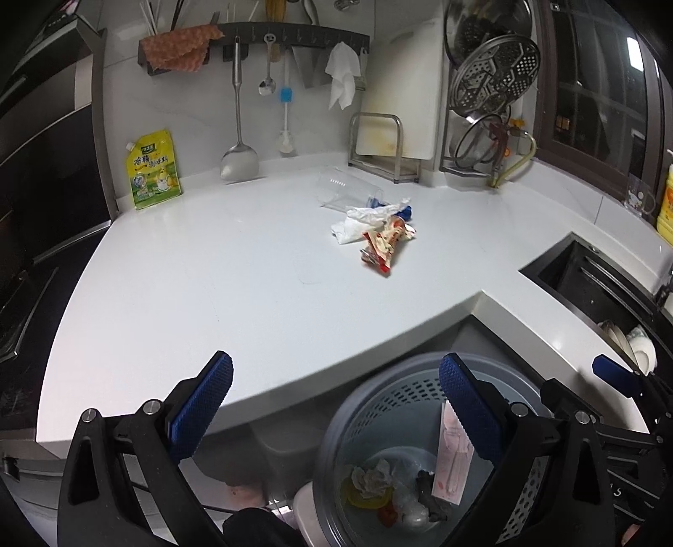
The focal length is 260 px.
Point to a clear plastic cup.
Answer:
[343, 189]

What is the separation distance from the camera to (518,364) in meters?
0.240

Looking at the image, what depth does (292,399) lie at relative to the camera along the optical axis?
0.587 feet

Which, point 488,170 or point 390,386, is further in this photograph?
point 488,170

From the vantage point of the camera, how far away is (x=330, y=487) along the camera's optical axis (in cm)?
15.8

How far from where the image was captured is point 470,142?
47.5 centimetres

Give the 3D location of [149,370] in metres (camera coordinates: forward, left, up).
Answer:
(0.158, 0.150, -0.071)

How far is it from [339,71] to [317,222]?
0.446m

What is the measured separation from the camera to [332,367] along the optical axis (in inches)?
7.13

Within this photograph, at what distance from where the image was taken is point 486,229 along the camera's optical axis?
39.6cm

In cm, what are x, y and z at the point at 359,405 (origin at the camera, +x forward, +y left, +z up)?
(22.2, -2.1, -11.7)

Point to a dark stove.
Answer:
(17, 303)

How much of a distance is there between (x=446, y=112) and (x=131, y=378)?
0.725m

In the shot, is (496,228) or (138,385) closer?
(138,385)

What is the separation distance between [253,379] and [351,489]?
0.316 metres

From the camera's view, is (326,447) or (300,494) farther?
(300,494)

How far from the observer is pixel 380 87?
0.537 meters

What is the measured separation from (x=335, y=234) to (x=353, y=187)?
10.2 cm

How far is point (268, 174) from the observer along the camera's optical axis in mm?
636

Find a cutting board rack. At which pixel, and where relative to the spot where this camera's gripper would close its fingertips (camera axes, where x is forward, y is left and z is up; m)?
(383, 147), offset (0.455, -0.119, 0.373)

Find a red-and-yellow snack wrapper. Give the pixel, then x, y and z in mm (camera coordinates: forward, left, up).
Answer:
(385, 242), at (262, -51, 40)

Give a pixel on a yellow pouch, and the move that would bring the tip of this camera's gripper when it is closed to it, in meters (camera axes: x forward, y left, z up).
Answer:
(154, 168), offset (0.328, 0.435, 0.303)

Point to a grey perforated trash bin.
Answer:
(379, 391)
